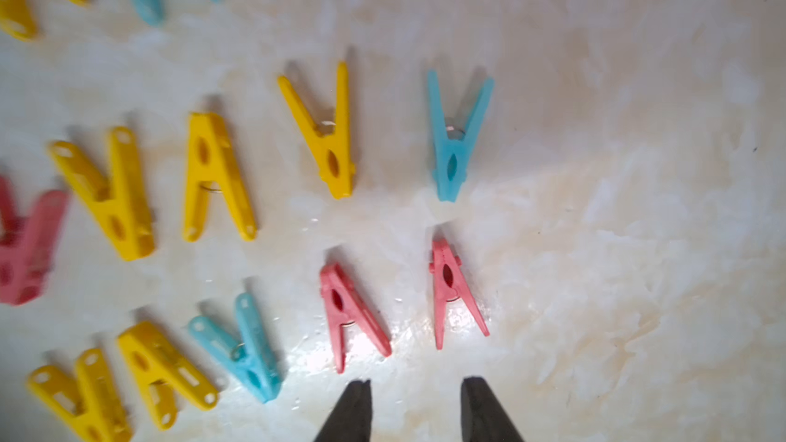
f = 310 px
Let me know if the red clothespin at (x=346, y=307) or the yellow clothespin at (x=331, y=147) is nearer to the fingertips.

red clothespin

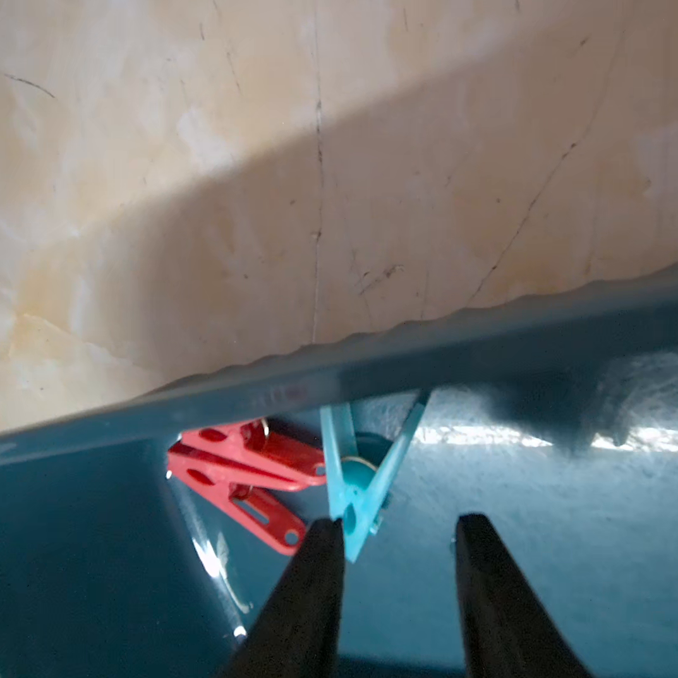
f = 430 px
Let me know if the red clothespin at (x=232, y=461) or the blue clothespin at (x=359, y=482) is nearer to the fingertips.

blue clothespin

